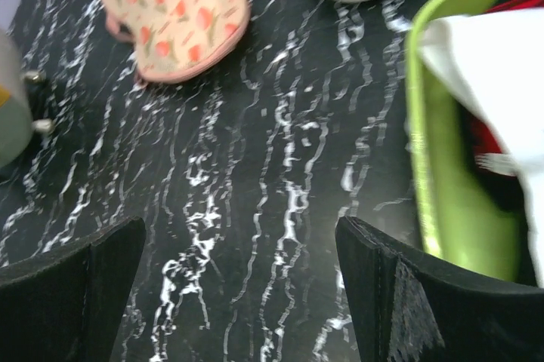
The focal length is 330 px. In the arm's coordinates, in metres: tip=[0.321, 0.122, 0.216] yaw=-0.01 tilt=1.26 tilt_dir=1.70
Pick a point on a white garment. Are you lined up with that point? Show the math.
White garment: pixel (500, 56)
Where the gripper would land if it went straight down: (322, 266)
Offset right in the image ≈ 0.147 m
Offset up in the image ≈ 0.112 m
Image right, in the arm's axes = (cos(yaw), sin(yaw)) = (cos(-0.01), sin(-0.01)) = (1.000, -0.010)
Image up, in the arm's axes = (-sin(yaw), cos(yaw)) = (0.010, 1.000)
Move = offset right × image right + offset up × image up = 0.147 × (1.000, -0.010) + 0.112 × (0.010, 1.000) = (0.148, 0.111) m
Target = tip + move = (0.321, 0.122) + (0.148, 0.111) = (0.469, 0.233) m
Length of the move = √(0.148² + 0.111²) = 0.185 m
Lined up (within 0.02 m)? 0.185 ≥ 0.02, so no
